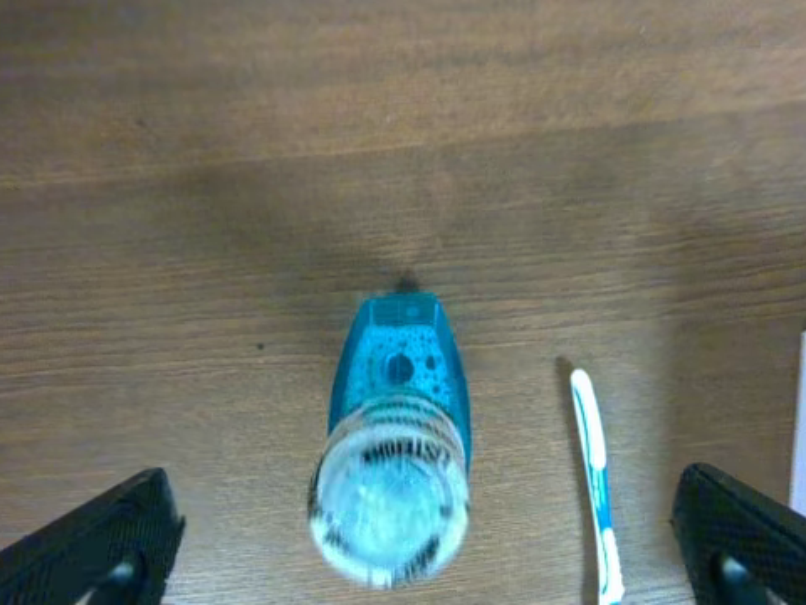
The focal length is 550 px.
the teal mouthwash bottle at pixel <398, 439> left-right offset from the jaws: 5 millimetres to the left
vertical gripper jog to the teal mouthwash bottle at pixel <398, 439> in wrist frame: 4 millimetres up
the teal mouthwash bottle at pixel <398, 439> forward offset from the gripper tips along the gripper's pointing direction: 11 millimetres
